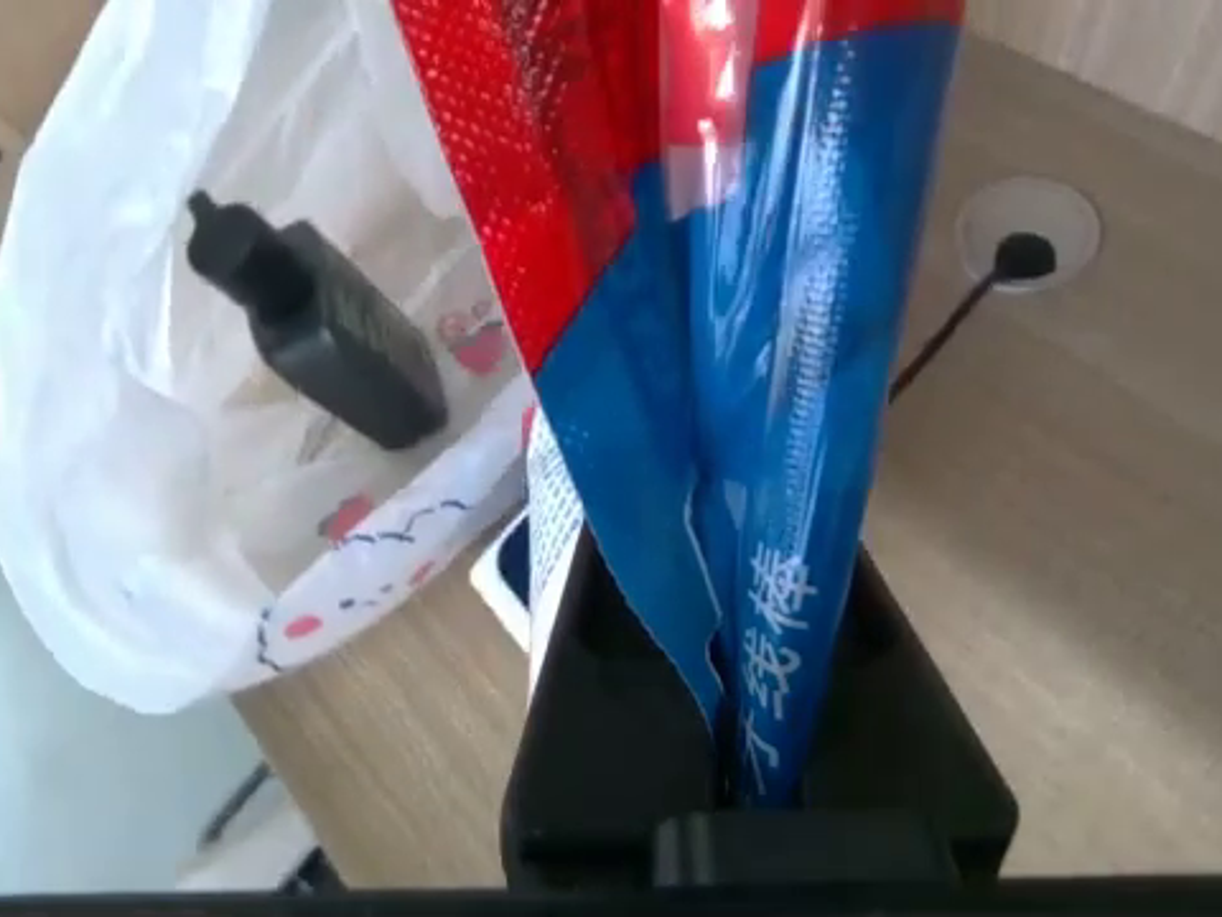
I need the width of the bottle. About 2.1 in.
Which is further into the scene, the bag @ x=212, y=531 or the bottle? The bag is the more distant one.
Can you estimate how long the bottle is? Probably 5.6 in.
